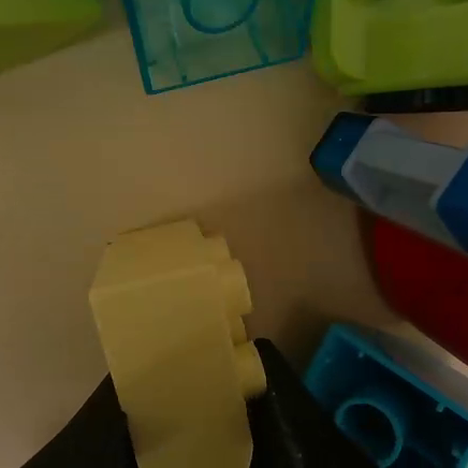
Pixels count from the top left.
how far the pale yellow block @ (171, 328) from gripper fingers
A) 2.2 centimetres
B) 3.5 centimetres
B) 3.5 centimetres
